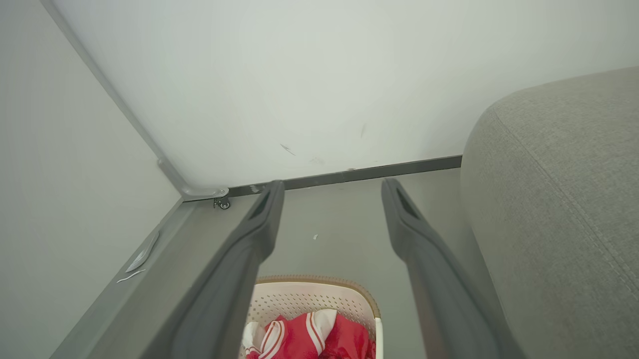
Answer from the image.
The basket at [319, 294] lies at a distance from the clothing at [304, 336] of about 72 mm.
The camera is separated from the basket at [319, 294] by 455 mm.
The seat at [559, 199] appears at a camera distance of 234 mm.
Taking depth into account, point [373, 217] and the seat at [559, 199] are 487 mm apart.
A straight line from point [73, 227] to point [325, 134] would be 730 mm long.
